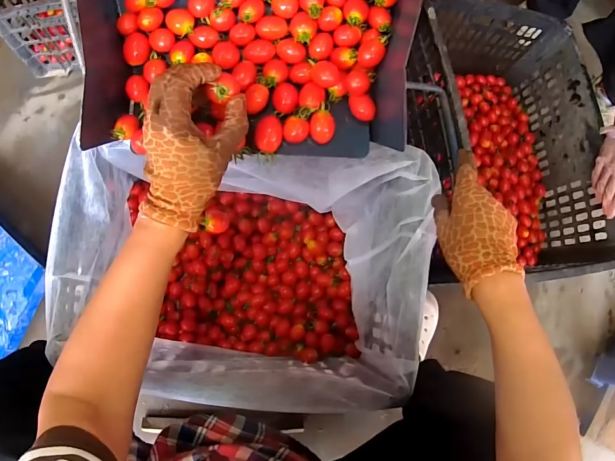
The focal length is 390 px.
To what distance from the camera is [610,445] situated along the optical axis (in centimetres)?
67.9

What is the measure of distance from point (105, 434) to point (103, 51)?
33.5cm

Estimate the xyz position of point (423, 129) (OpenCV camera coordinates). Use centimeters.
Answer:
(21.8, -18.9, 69.7)

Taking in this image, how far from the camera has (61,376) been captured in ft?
0.805

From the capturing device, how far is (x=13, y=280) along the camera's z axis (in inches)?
22.64

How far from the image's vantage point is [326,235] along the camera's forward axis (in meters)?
0.694

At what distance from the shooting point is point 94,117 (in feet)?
0.991

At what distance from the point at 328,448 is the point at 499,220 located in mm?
580

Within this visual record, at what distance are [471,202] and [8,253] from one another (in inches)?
29.87

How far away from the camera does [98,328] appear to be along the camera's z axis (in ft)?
0.856

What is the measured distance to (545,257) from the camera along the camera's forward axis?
2.433 ft

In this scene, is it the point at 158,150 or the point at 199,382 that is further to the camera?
the point at 199,382

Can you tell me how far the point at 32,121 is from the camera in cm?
71.6

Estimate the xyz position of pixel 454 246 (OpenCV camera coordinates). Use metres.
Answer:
(0.127, 0.013, 0.322)

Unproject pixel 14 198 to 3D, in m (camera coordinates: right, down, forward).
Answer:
(-0.652, -0.075, 0.696)

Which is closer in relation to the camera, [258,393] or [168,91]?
[168,91]

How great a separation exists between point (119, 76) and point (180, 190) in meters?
0.158

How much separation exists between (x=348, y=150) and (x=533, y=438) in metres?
0.320

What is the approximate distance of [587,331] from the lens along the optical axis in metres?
0.791

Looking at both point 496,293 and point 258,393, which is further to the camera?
point 258,393

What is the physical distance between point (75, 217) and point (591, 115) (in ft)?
2.837
